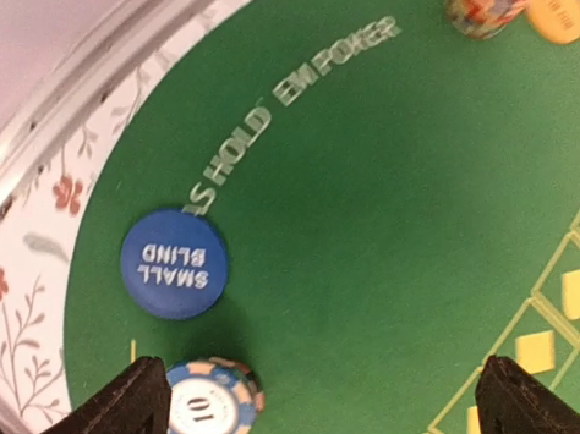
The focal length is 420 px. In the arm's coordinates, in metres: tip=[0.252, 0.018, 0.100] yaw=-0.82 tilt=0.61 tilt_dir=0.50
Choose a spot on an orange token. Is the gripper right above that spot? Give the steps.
Orange token: pixel (557, 11)
Spot straight below the gripper: (291, 316)
Gap right in the picture ≈ 0.163 m
Gap up in the picture ≈ 0.168 m
Picture right, in the arm's axes = (cos(yaw), sin(yaw)) = (cos(-0.82), sin(-0.82)) = (0.682, -0.731)
Picture up, in the arm's axes = (-sin(yaw), cos(yaw)) = (0.731, 0.682)
Move = gap right · picture right + gap up · picture up = 0.163 · (0.682, -0.731) + 0.168 · (0.731, 0.682) = (0.234, -0.005) m
Target = tip + move = (0.252, 0.018) + (0.234, -0.005) = (0.486, 0.013) m
Length of the move = √(0.234² + (-0.005)²) = 0.234 m
Lined up (within 0.02 m)? 0.234 ≥ 0.02, so no
